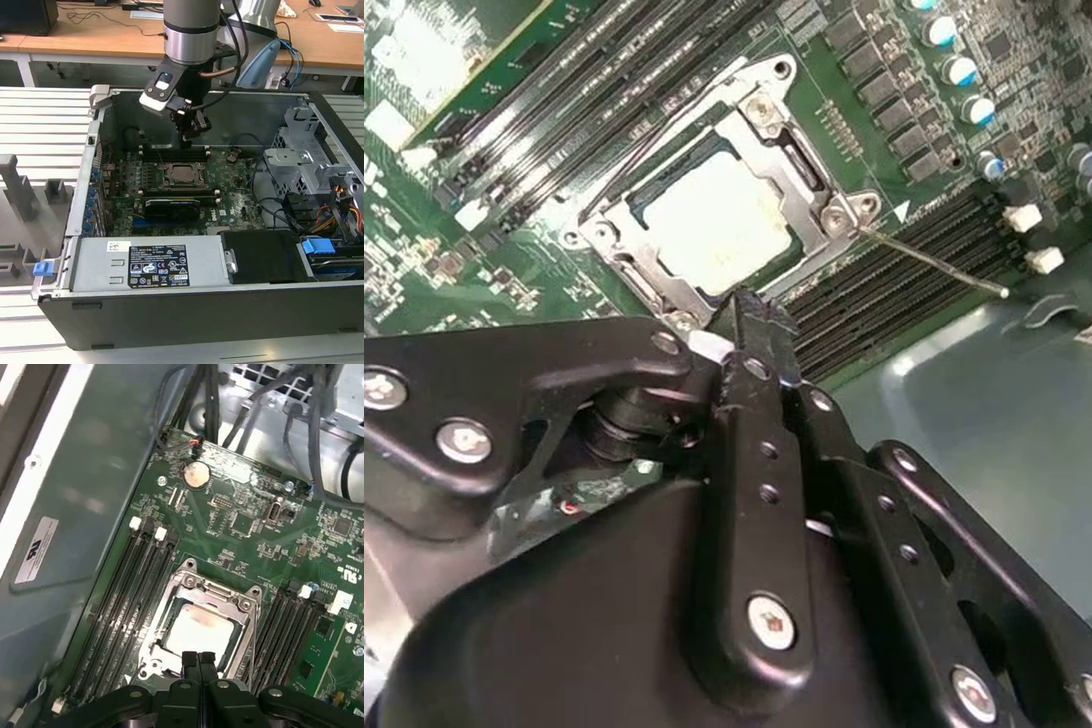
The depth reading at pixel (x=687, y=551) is 7.5 cm.
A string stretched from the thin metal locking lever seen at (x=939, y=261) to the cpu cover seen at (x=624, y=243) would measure 11.8 cm.
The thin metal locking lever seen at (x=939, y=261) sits 22.8 cm from the camera.
